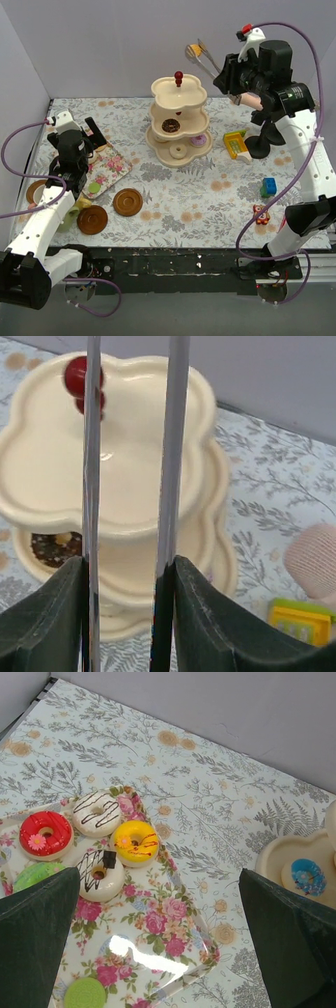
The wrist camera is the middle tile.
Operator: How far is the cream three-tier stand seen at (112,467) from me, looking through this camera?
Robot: 0.324 m
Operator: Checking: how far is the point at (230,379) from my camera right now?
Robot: 0.576 m
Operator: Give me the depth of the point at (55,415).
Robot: 0.352 m
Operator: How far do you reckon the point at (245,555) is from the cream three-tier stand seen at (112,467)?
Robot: 0.282 m
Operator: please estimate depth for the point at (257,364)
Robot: 0.528 m
